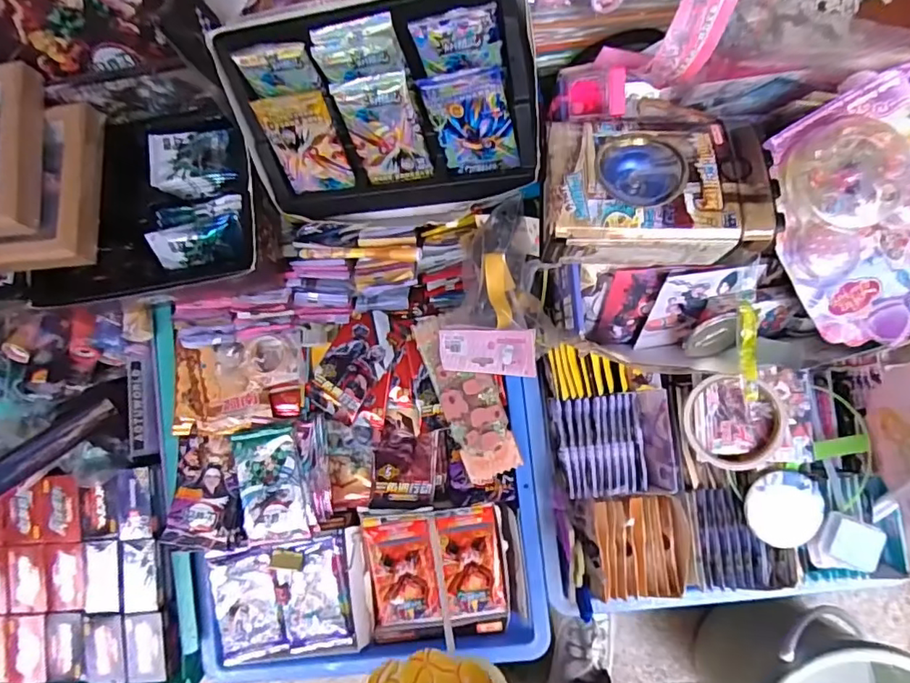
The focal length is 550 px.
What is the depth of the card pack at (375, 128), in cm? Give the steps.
Edge pixels: (366, 76), (395, 183)
True size ~ 9.9 cm
Apparent size = sqrt((395 - 366)**2 + (183 - 76)**2) = 111 px
Depth = focal length * true size / apparent size = 550 * 9.9 / 111 = 49.1 cm
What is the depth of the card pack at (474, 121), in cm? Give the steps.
Edge pixels: (460, 71), (480, 173)
True size ~ 9.0 cm
Apparent size = sqrt((480 - 460)**2 + (173 - 71)**2) = 104 px
Depth = focal length * true size / apparent size = 550 * 9.0 / 104 = 47.6 cm
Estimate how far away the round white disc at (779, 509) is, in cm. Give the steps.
Edge pixels: (743, 507), (825, 507)
True size ~ 7.9 cm
Apparent size = 825 - 743 = 82 px
Depth = focal length * true size / apparent size = 550 * 7.9 / 82 = 53.0 cm
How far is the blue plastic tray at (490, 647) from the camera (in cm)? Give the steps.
Edge pixels: (195, 561), (544, 561)
True size ~ 37.5 cm
Apparent size = 544 - 195 = 349 px
Depth = focal length * true size / apparent size = 550 * 37.5 / 349 = 59.1 cm
